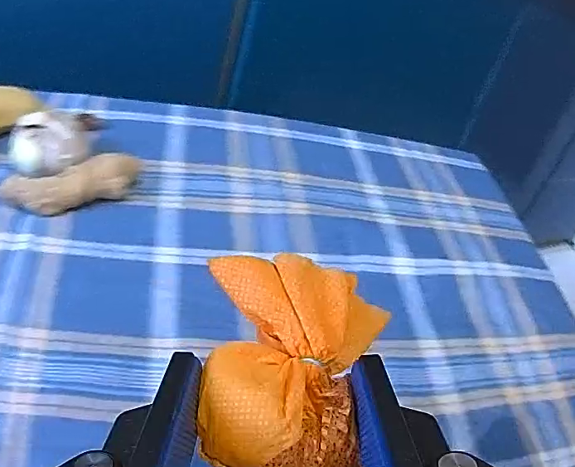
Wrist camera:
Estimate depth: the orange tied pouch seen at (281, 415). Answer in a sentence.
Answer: In this image, the depth of the orange tied pouch seen at (281, 415) is roughly 0.108 meters.
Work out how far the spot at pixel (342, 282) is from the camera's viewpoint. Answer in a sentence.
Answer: The scene depth at the spot at pixel (342, 282) is 0.146 meters.
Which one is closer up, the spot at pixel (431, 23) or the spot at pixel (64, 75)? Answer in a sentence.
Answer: From the camera's viewpoint, the closer of the spot at pixel (431, 23) and the spot at pixel (64, 75) is the spot at pixel (64, 75).
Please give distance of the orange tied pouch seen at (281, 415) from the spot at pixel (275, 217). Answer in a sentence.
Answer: The distance from the orange tied pouch seen at (281, 415) to the spot at pixel (275, 217) is 0.241 meters.
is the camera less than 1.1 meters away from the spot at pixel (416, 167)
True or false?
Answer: true
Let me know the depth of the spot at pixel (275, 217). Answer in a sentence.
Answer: The spot at pixel (275, 217) appears at a camera distance of 0.344 meters.
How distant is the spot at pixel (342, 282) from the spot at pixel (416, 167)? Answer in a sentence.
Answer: Taking depth into account, the spot at pixel (416, 167) and the spot at pixel (342, 282) are 0.327 meters apart.
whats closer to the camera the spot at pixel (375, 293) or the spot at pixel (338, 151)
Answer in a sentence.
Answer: Comparing how far the spot at pixel (375, 293) and the spot at pixel (338, 151) are from the camera, the nearer is the spot at pixel (375, 293).
